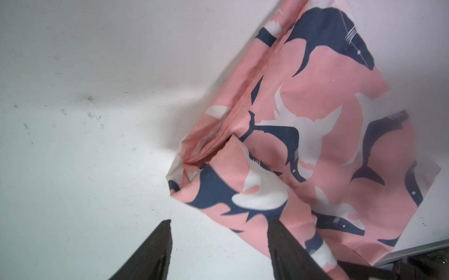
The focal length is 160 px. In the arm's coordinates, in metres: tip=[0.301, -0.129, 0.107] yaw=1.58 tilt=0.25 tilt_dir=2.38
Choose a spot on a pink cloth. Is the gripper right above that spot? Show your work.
Pink cloth: at (297, 150)
Going straight down, the gripper lands at: (214, 186)
Offset right in the image ~ 0.114 m
Offset up in the image ~ 0.003 m
Image right, in the arm's axes = (cos(yaw), sin(yaw)) = (cos(1.58), sin(1.58)) = (-0.009, 1.000)
Image up, in the arm's axes = (-sin(yaw), cos(yaw)) = (-1.000, -0.009)
Move = offset right * image right + offset up * image up = 0.114 * (-0.009, 1.000) + 0.003 * (-1.000, -0.009) = (-0.004, 0.114) m
Goal = tip + move = (0.301, -0.129) + (-0.004, 0.114) = (0.297, -0.015) m
Length of the move = sqrt((-0.004)**2 + 0.114**2) = 0.114 m
Lined up (within 0.02 m)? 0.114 >= 0.02, so no
